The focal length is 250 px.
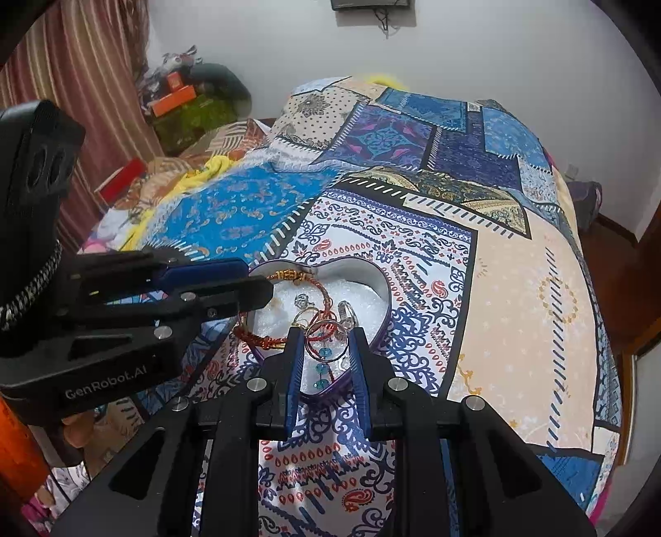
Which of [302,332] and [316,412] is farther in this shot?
[316,412]

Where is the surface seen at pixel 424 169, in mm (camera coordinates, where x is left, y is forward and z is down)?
(-181, 401, -185)

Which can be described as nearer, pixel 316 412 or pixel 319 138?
pixel 316 412

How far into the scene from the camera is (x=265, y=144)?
55.4 cm

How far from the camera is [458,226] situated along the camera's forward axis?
23.3cm

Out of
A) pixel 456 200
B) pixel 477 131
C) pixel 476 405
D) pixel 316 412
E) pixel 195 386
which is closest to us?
pixel 476 405

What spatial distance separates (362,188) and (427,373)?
0.673 ft

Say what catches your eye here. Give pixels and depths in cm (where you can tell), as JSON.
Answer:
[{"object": "red-and-gold bangle", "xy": [265, 341]}, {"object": "heart-shaped purple tin", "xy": [382, 308], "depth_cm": 15.3}, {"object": "patchwork bedspread", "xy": [517, 288], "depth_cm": 18.3}]

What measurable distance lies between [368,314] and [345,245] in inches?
3.41

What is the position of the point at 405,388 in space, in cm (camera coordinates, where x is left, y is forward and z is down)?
(-2.7, 7.4, 3.8)

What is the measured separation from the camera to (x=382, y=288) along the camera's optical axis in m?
0.16

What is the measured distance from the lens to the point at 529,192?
14.39 inches

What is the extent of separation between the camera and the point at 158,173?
816mm

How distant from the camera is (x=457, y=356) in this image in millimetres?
155

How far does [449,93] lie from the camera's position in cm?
96.6

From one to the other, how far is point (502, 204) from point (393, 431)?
31.4cm

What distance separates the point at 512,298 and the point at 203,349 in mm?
267

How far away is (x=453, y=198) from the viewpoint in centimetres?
25.9
